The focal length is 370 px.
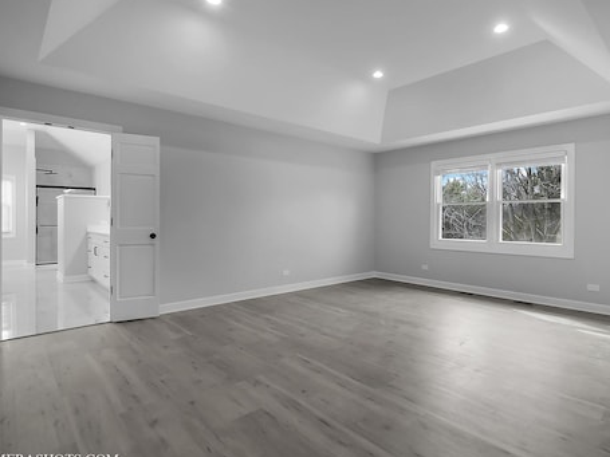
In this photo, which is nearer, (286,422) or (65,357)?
(286,422)

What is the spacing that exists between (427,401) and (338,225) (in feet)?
15.0

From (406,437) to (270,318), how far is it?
2.63 meters

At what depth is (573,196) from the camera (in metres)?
4.79

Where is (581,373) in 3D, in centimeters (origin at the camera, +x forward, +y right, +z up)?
(282, 220, -115)

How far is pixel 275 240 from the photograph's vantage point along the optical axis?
19.3ft

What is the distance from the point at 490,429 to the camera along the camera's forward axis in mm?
2086

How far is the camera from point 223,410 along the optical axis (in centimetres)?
235

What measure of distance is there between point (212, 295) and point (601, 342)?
452 cm

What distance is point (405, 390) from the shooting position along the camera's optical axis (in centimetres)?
259

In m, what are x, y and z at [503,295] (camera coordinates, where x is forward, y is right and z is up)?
(5.51, 3.07, -1.03)

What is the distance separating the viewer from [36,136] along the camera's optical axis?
8410 millimetres

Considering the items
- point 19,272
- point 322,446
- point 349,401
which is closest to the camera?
point 322,446

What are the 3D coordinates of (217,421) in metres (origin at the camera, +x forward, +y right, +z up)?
(2.23, -0.52, -1.16)

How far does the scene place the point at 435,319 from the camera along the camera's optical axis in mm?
4348

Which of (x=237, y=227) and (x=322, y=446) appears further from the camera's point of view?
(x=237, y=227)

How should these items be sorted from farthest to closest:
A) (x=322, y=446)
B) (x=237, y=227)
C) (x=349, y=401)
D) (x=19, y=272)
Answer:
(x=19, y=272) → (x=237, y=227) → (x=349, y=401) → (x=322, y=446)

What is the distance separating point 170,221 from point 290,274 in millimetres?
2149

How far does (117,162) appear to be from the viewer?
4292mm

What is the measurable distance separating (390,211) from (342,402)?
518cm

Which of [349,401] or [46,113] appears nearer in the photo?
[349,401]

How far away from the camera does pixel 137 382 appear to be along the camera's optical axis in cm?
277

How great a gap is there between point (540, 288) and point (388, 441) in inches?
170
